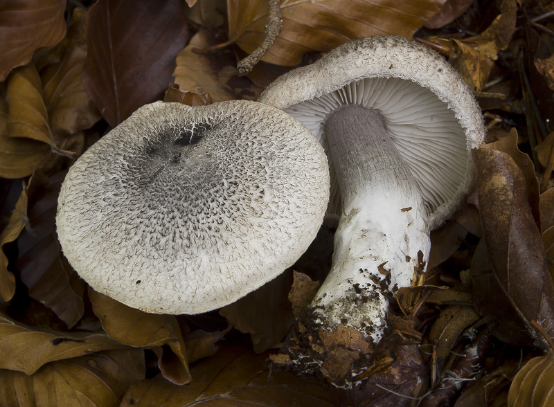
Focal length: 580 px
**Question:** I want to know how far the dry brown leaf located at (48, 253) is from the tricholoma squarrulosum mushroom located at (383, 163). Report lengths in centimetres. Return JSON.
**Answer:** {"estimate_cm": 9.1}

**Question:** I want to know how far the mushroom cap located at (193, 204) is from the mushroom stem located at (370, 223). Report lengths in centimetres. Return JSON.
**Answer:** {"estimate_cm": 4.1}

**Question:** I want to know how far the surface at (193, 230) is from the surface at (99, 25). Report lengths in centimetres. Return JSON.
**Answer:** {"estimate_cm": 7.4}

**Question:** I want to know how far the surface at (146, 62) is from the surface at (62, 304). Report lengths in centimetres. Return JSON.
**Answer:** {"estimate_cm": 7.0}

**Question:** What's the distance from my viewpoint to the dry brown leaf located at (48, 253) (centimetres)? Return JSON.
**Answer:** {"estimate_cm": 15.3}

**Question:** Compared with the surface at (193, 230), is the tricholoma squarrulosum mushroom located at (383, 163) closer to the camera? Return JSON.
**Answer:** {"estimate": false}

